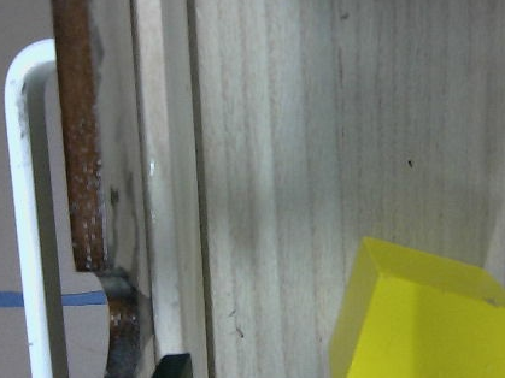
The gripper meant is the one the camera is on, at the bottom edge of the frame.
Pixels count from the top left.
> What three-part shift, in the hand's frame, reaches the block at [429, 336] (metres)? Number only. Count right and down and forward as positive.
[+0.023, -0.002, +0.014]
